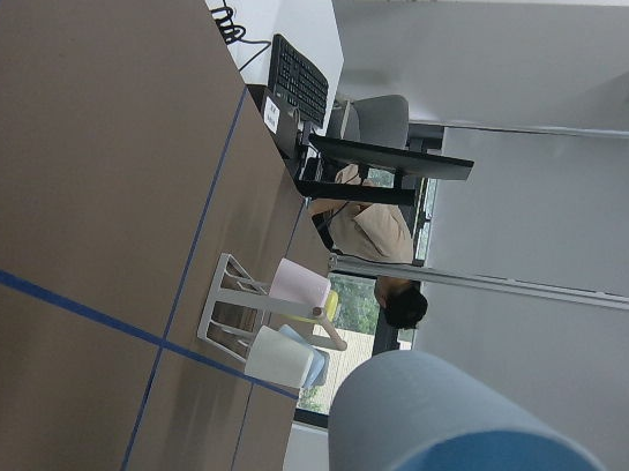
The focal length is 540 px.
- what is distance of the spot at [417, 381] to the camera
- About 9.6in
- How far is it from the spot at [417, 381] over to the spot at [217, 258]?
- About 23.1in
- Please estimate how far the spot at [66, 279] lies from the spot at [136, 456].
- About 11.1in
- What's the camera's distance to the spot at [70, 47]?
- About 17.7in
- How far is the spot at [70, 47] from the spot at [276, 288]?
- About 17.3in
- Which is the closer of the two, the spot at [276, 288] or the spot at [66, 279]?
- The spot at [66, 279]
- distance from camera to the spot at [136, 456]?
- About 25.5in
- how far away is the spot at [414, 421] from the camera in this shot
- About 8.5in
